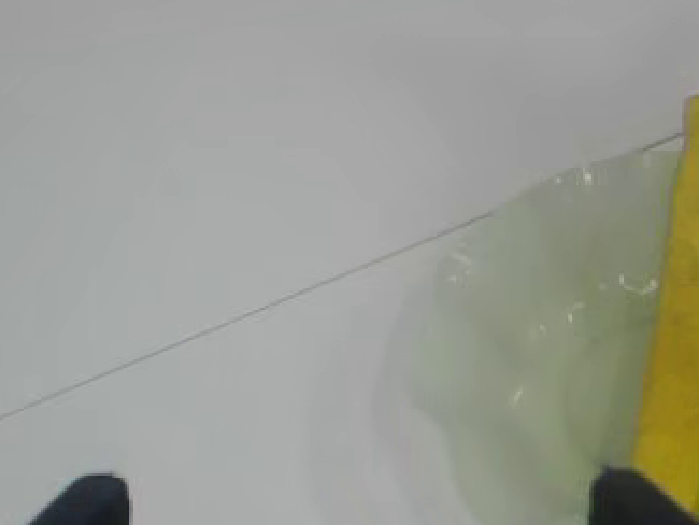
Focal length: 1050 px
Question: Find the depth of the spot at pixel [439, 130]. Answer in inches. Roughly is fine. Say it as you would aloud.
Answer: Twenty-six inches.

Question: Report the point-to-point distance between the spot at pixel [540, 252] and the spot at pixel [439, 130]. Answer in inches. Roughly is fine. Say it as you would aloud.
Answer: Six inches.

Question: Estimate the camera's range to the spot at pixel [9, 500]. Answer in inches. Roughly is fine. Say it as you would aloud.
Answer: Twenty-three inches.

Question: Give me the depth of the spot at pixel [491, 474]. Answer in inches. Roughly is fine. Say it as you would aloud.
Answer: Eighteen inches.

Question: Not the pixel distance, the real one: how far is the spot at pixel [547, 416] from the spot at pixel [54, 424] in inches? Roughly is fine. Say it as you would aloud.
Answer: Eleven inches.

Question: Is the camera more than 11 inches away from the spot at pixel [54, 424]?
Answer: Yes.

